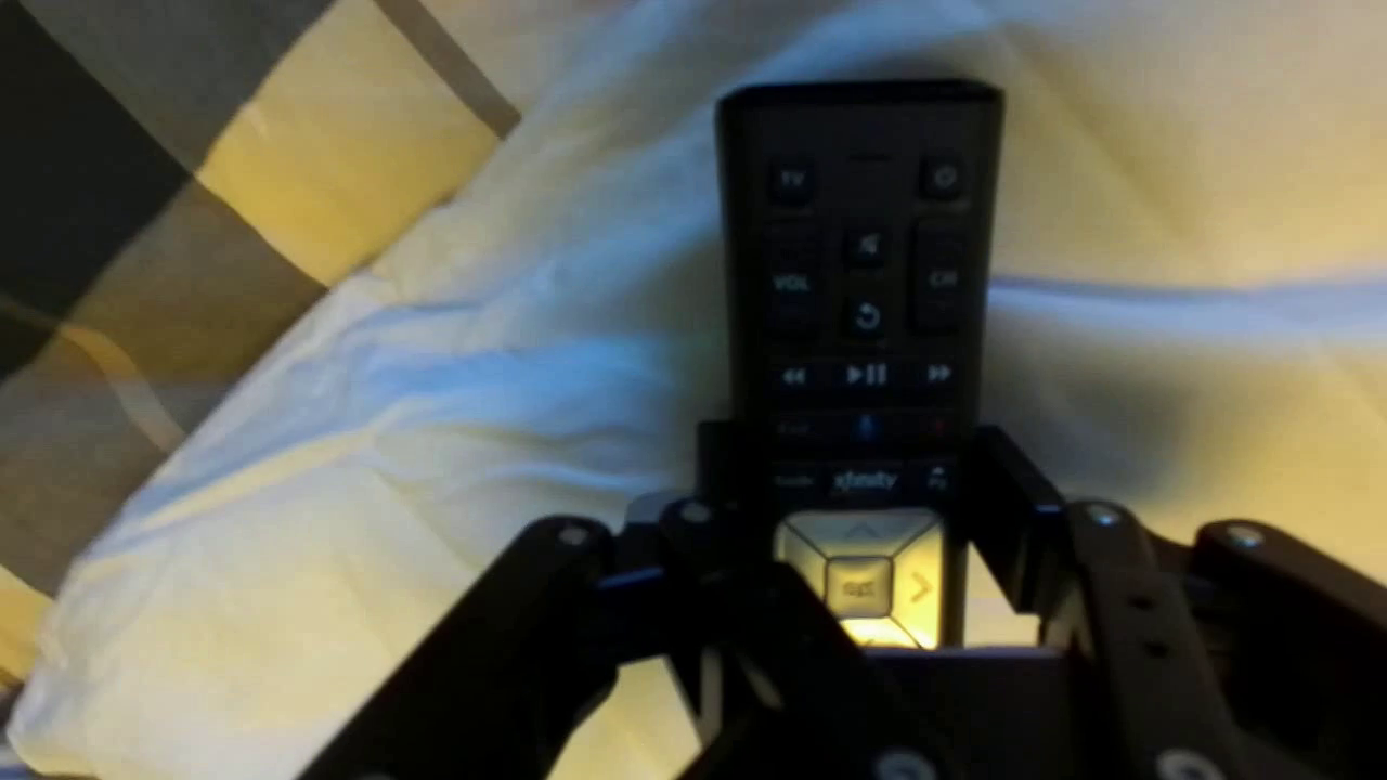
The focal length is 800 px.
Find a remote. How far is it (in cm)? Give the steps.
Location: (859, 160)
Opposite edges: (730, 347), (980, 367)
Span in the image = sqrt((980 - 730)^2 + (367 - 347)^2) = 251 px
True span: about 4.3 cm
Depth = focal length * true span / span in the image = 800 * 4.3 / 251 = 13.7 cm
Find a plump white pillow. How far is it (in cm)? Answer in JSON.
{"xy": [479, 399], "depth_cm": 18.8}
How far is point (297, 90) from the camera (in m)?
0.206
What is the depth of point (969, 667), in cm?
9.4
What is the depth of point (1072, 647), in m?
0.099
